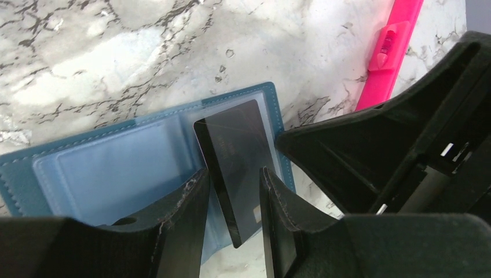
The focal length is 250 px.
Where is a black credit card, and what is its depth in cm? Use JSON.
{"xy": [230, 133], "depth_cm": 16.4}
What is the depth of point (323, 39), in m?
0.21
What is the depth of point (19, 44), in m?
0.11
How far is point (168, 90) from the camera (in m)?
0.15
